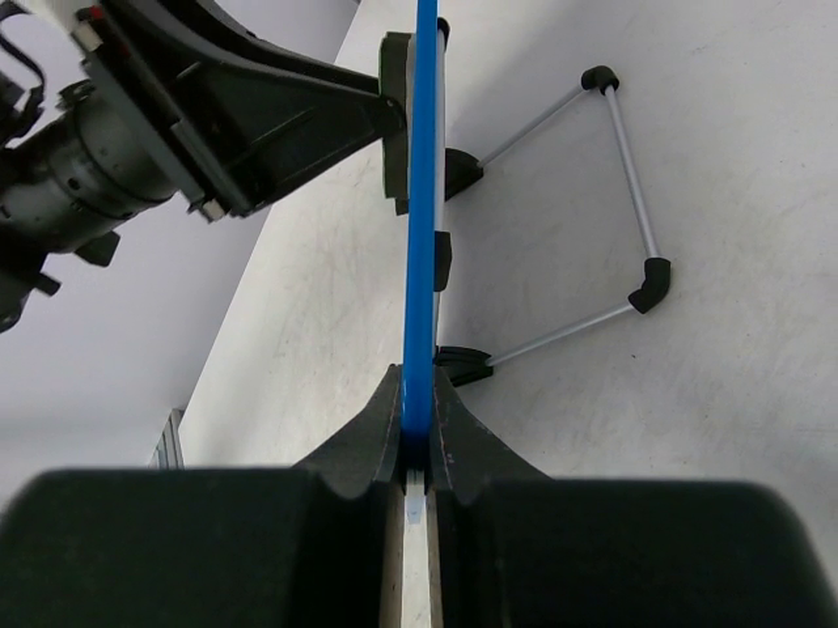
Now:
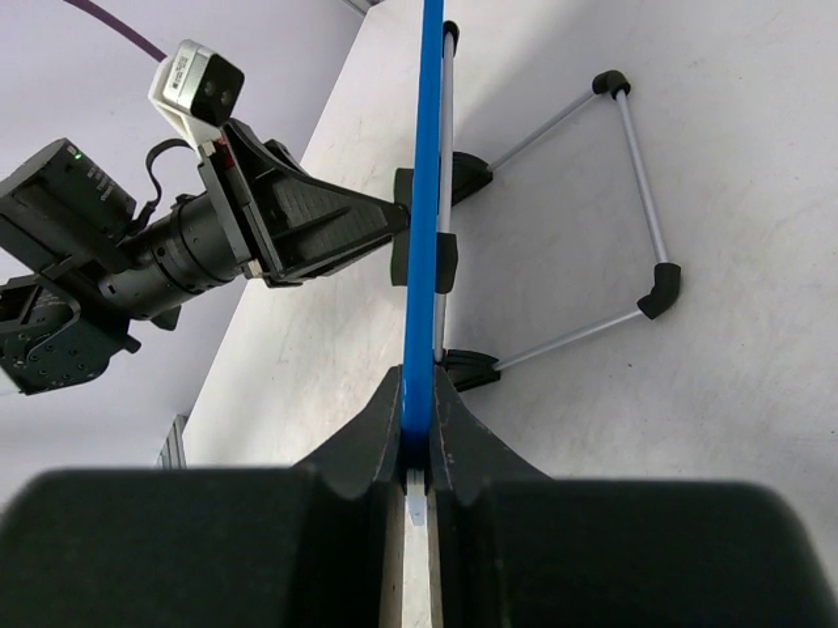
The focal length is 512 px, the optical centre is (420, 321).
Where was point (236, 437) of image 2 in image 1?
[234, 434]
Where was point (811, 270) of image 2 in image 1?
[818, 258]
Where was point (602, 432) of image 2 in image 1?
[606, 424]
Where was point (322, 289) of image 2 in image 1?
[318, 282]
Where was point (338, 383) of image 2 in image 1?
[336, 377]
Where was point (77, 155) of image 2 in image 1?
moved
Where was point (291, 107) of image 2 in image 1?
hidden
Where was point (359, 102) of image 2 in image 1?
hidden
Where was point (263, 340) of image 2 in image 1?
[259, 334]
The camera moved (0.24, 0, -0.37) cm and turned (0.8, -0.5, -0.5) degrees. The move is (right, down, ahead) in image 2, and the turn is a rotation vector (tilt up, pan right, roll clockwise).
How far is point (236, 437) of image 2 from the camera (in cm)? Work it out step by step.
Match in image 1: (234, 434)
Lens distortion: small
Corrected for the turn = (234, 434) rotated by (-0.8, 0.5, 0.5) degrees = (237, 440)
Parallax in y = 440 - 437 = 3 px, too small to triangulate
Estimated depth ≈ 60.5 cm
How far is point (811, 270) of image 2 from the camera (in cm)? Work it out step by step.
Match in image 1: (818, 258)
Lens distortion: small
Corrected for the turn = (818, 258) rotated by (-0.8, 0.5, 0.5) degrees = (825, 268)
Parallax in x = 825 - 811 = 14 px
Pixels from centre = 825 - 420 = 405 px
Depth = (focal length × move right - pixels from centre × move ahead) / parallax = (512 × 0.24 - 405 × (-0.37)) / 14 = (122.88 - (-149.85)) / 14 = 272.73 / 14 = 19.5 cm
